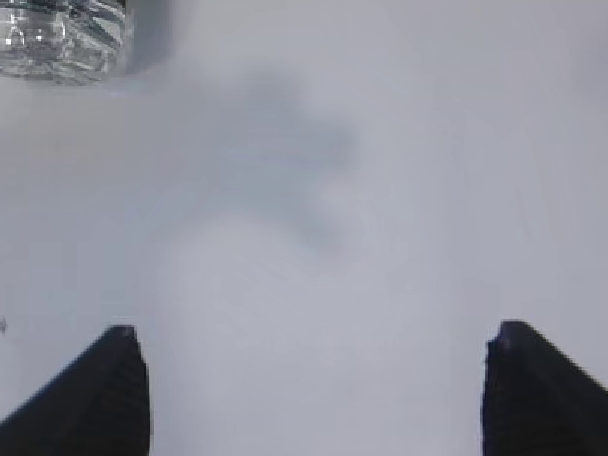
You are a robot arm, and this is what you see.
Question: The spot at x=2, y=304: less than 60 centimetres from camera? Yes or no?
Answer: Yes

